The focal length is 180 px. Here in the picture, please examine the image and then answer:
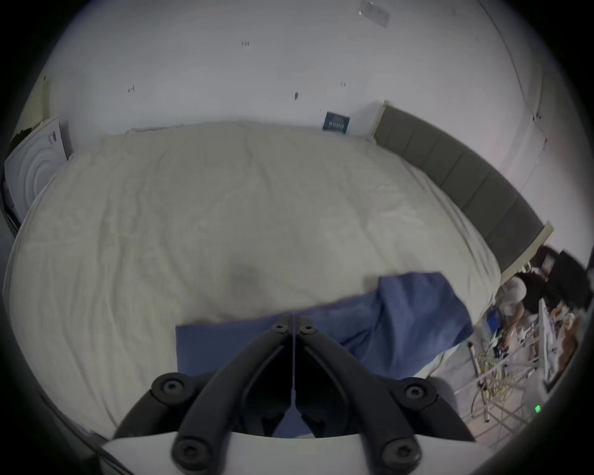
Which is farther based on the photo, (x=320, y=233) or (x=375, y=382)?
(x=320, y=233)

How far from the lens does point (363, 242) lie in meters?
0.33

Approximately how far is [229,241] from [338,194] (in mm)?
279

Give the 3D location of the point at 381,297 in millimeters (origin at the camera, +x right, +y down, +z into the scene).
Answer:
(118, 83, 220)

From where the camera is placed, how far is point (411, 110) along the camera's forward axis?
973 mm

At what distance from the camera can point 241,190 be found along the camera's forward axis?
339 mm

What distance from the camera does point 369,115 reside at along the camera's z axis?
984mm

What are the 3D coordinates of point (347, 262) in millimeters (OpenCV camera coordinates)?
(84, 40, 286)

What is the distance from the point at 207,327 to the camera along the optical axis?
0.16 m

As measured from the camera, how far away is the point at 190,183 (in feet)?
1.06

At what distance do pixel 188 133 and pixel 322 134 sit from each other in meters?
0.67

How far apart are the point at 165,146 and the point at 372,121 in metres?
1.27

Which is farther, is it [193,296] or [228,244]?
[228,244]

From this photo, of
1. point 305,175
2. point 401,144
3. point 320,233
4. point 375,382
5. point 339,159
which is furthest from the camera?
point 401,144

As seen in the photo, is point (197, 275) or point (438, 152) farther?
point (438, 152)

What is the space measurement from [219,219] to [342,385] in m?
0.29

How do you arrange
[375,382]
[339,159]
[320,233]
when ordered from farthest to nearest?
[339,159] > [320,233] > [375,382]

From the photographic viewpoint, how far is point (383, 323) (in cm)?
19.3

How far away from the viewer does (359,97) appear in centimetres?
87.2

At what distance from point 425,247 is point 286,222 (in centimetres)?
35.6

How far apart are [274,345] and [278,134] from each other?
767 mm

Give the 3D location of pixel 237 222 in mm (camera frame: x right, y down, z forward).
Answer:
(-100, -27, 285)

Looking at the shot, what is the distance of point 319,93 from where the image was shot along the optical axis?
0.82 meters
